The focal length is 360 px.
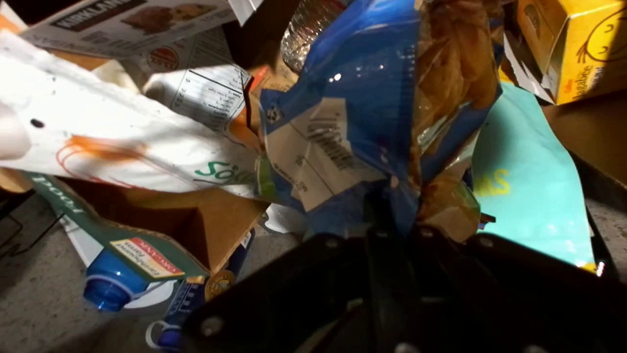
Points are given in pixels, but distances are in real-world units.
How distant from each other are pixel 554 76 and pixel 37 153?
0.42 meters

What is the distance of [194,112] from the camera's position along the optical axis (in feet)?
1.47

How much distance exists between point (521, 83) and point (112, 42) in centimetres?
35.2

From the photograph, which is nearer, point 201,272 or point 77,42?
point 77,42

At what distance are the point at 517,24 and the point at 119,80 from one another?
42.9 cm

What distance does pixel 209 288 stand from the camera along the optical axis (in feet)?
2.14

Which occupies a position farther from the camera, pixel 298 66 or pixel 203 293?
pixel 203 293

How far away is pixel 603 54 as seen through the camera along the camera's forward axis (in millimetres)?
299

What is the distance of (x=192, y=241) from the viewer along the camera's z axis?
0.46m

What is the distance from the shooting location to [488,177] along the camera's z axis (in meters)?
0.28

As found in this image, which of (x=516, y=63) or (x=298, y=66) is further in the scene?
(x=298, y=66)

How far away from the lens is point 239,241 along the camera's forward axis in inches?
16.97

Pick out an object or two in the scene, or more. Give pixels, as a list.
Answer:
- blue wrapper [377,113]

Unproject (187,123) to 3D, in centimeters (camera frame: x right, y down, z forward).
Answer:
(-8.6, -3.6, 24.0)

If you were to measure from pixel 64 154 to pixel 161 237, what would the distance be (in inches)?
5.41

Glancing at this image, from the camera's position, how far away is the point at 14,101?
0.20m

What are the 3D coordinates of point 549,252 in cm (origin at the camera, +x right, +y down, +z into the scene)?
(16.5, 5.3, 25.5)

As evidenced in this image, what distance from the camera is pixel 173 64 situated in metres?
0.41
